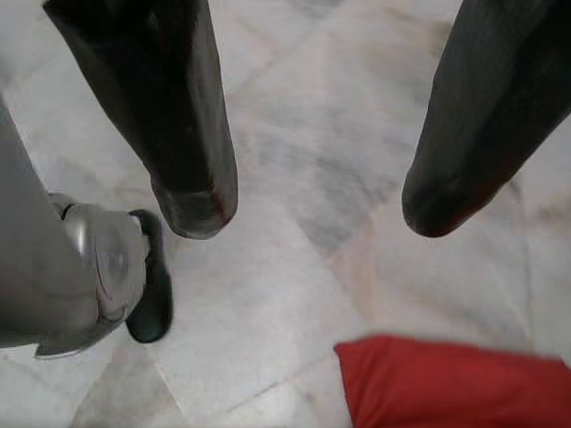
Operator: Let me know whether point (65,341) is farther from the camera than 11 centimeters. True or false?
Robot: True
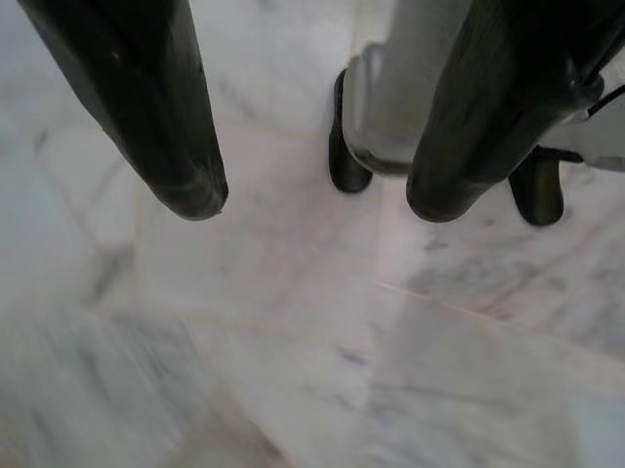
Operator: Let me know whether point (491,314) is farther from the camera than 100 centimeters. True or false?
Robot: False
